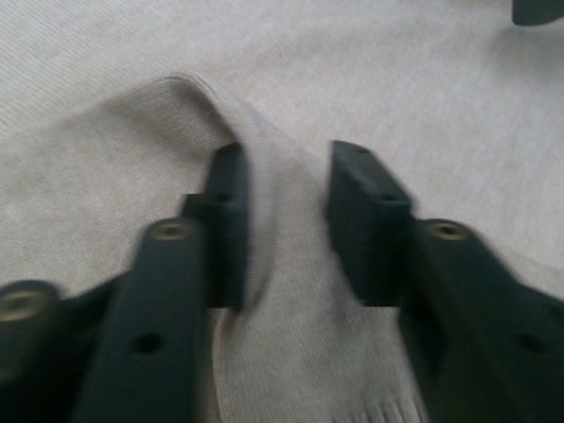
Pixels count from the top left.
**Question:** What's the range from the camera to the sleeve at (277, 166)?
**Answer:** 106 millimeters.

**Question:** i need the depth for the spot at pixel (339, 328)
**Answer:** 94 millimeters.

**Question:** The spot at pixel (97, 66) and the spot at pixel (342, 46): which is further from the camera?
**Answer:** The spot at pixel (342, 46).

**Question:** The spot at pixel (411, 311) closer than 200 millimeters to the lens? (yes/no)
**Answer:** Yes.

**Question:** depth from camera for the spot at pixel (328, 390)
**Answer:** 88 millimeters.

**Question:** what's the real distance the sleeve at (277, 166) to the spot at pixel (339, 328)
**Answer:** 45 millimeters.

**Question:** Tell which is farther away: the spot at pixel (443, 208) or the spot at pixel (27, 254).
**Answer:** The spot at pixel (443, 208).

